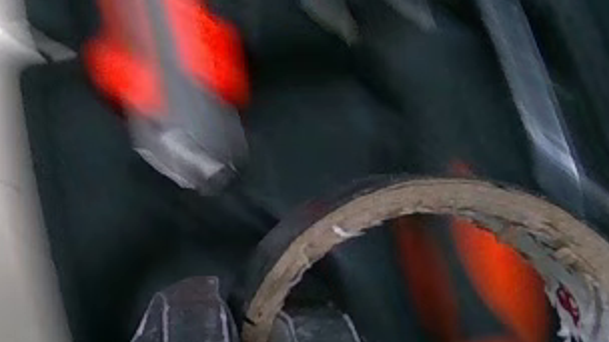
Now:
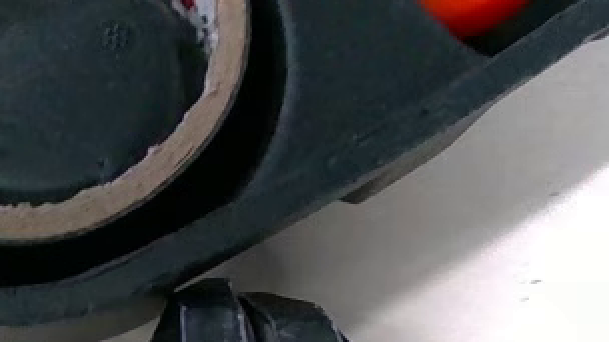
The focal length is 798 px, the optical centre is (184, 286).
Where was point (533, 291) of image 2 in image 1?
out of view
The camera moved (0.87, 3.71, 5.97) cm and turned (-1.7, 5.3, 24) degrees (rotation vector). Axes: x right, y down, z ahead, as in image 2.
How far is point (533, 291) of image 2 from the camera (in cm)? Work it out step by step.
Same point in image 1: out of view, so can't triangulate
Depth ≈ 11.5 cm
